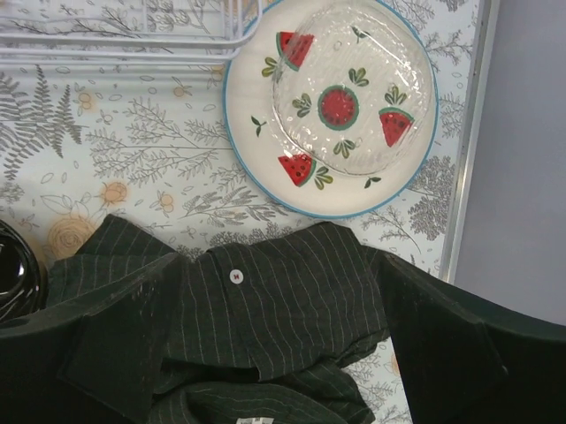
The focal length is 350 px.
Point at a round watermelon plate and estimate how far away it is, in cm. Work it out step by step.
Position in the image: (332, 106)
Opposite edges: (330, 30), (330, 218)
Apparent size = 218 - 30 = 188 px
Real size: about 17.5 cm
Distance from the camera = focal length * real size / apparent size = 350 * 17.5 / 188 = 32.6 cm
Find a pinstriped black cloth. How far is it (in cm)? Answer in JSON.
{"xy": [265, 309], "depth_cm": 27.8}
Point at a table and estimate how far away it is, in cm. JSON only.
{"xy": [133, 150], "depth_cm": 30.6}
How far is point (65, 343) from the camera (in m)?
0.069
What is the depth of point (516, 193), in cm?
35.4
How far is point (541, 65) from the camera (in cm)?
33.9
